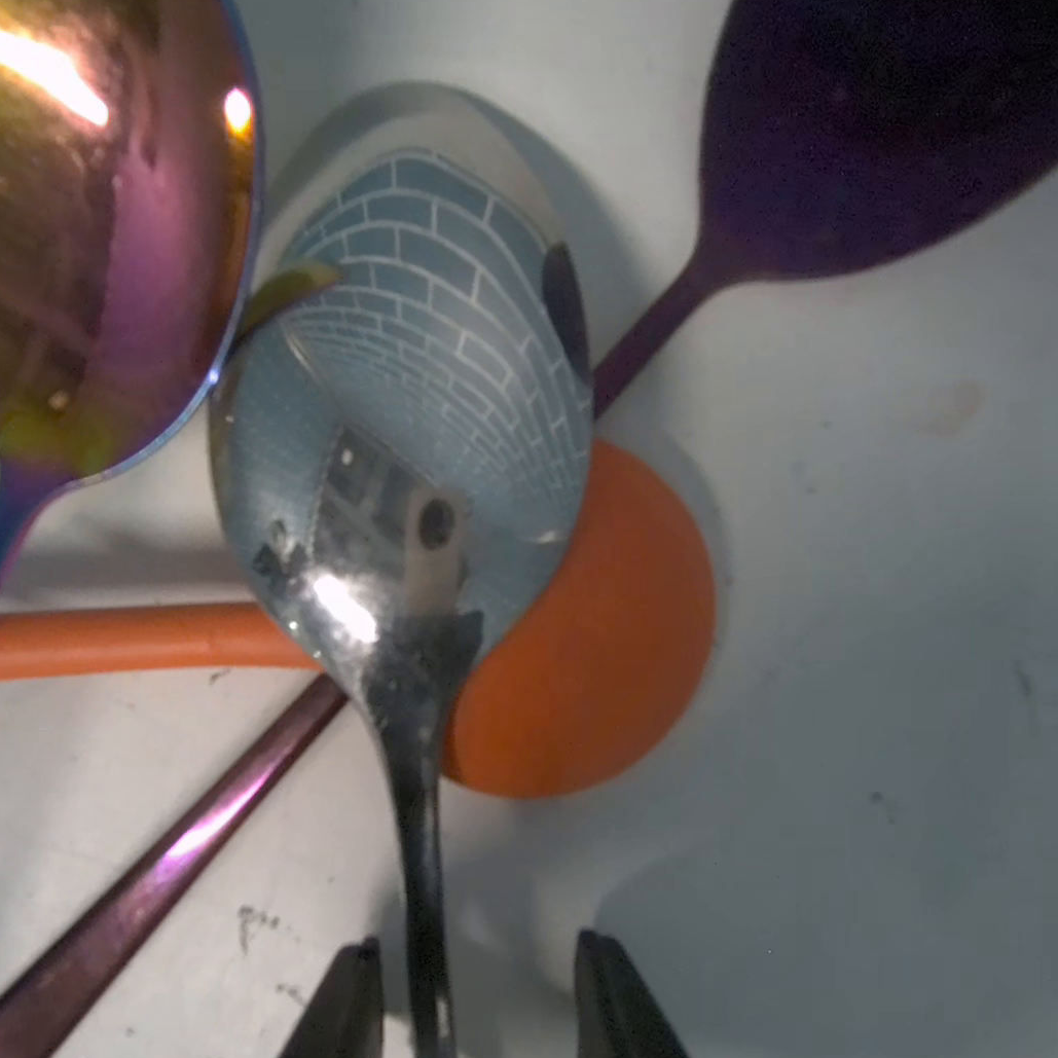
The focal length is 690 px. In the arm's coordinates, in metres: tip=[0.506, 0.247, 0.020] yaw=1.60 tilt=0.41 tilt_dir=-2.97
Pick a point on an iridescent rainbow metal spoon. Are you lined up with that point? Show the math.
Iridescent rainbow metal spoon: pixel (84, 203)
Going straight down, the gripper lands at: (454, 958)
Error right in the image ≈ -0.039 m
Error up in the image ≈ 0.087 m
Image right, in the arm's axes = (cos(yaw), sin(yaw)) = (cos(1.60), sin(1.60)) = (-0.029, 1.000)
Image up, in the arm's axes = (-sin(yaw), cos(yaw)) = (-1.000, -0.029)
Move = error right × image right + error up × image up = -0.039 × (-0.029, 1.000) + 0.087 × (-1.000, -0.029) = (-0.086, -0.042) m
Target = tip + move = (0.506, 0.247) + (-0.086, -0.042) = (0.420, 0.205) m
Length of the move = √((-0.086)² + (-0.042)²) = 0.096 m
Lined up (within 0.02 m)? 0.096 ≥ 0.02, so no
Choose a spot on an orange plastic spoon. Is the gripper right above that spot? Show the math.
Orange plastic spoon: pixel (584, 631)
Going straight down, the gripper lands at: (454, 958)
Error right in the image ≈ 0.016 m
Error up in the image ≈ 0.043 m
Image right, in the arm's axes = (cos(yaw), sin(yaw)) = (cos(1.60), sin(1.60)) = (-0.029, 1.000)
Image up, in the arm's axes = (-sin(yaw), cos(yaw)) = (-1.000, -0.029)
Move = error right × image right + error up × image up = 0.016 × (-0.029, 1.000) + 0.043 × (-1.000, -0.029) = (-0.043, 0.015) m
Target = tip + move = (0.506, 0.247) + (-0.043, 0.015) = (0.463, 0.262) m
Length of the move = √((-0.043)² + 0.015²) = 0.046 m
Lined up (within 0.02 m)? 0.046 ≥ 0.02, so no
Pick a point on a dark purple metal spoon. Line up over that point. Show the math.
Dark purple metal spoon: pixel (958, 98)
Going straight down, the gripper lands at: (454, 958)
Error right in the image ≈ 0.054 m
Error up in the image ≈ 0.098 m
Image right, in the arm's axes = (cos(yaw), sin(yaw)) = (cos(1.60), sin(1.60)) = (-0.029, 1.000)
Image up, in the arm's axes = (-sin(yaw), cos(yaw)) = (-1.000, -0.029)
Move = error right × image right + error up × image up = 0.054 × (-0.029, 1.000) + 0.098 × (-1.000, -0.029) = (-0.100, 0.051) m
Target = tip + move = (0.506, 0.247) + (-0.100, 0.051) = (0.406, 0.298) m
Length of the move = √((-0.100)² + 0.051²) = 0.112 m
Lined up to begin with (within 0.02 m)? 0.112 ≥ 0.02, so no
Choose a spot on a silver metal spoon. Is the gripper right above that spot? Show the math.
Silver metal spoon: pixel (404, 450)
Going straight down, the gripper lands at: (454, 958)
Error right in the image ≈ -0.005 m
Error up in the image ≈ 0.063 m
Image right, in the arm's axes = (cos(yaw), sin(yaw)) = (cos(1.60), sin(1.60)) = (-0.029, 1.000)
Image up, in the arm's axes = (-sin(yaw), cos(yaw)) = (-1.000, -0.029)
Move = error right × image right + error up × image up = -0.005 × (-0.029, 1.000) + 0.063 × (-1.000, -0.029) = (-0.063, -0.007) m
Target = tip + move = (0.506, 0.247) + (-0.063, -0.007) = (0.443, 0.240) m
Length of the move = √((-0.063)² + (-0.007)²) = 0.063 m
Lined up (within 0.02 m)? 0.063 ≥ 0.02, so no
